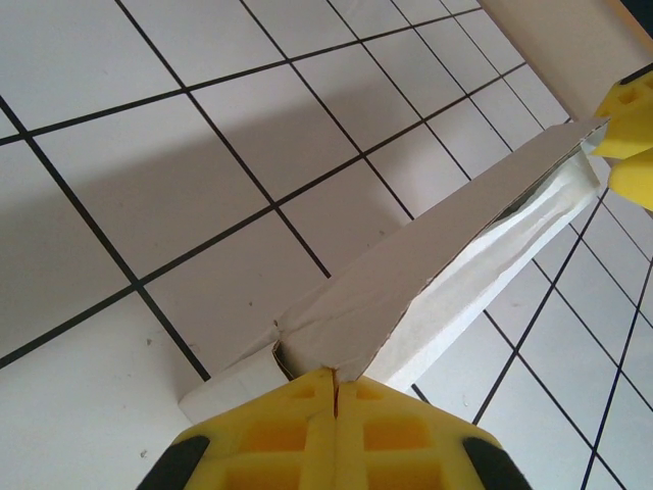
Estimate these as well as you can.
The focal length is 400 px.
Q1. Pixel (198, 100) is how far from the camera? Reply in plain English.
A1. Somewhere near 27.4 centimeters.

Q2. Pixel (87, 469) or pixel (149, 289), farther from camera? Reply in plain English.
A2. It would be pixel (149, 289).

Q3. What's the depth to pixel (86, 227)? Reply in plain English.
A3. That's 20.9 centimeters.

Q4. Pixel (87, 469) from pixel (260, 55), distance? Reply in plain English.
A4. Close to 29.2 centimeters.

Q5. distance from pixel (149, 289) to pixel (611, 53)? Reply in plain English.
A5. I'd say 64.0 centimeters.

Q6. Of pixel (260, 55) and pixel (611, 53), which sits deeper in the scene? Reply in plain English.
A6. Farther: pixel (611, 53)

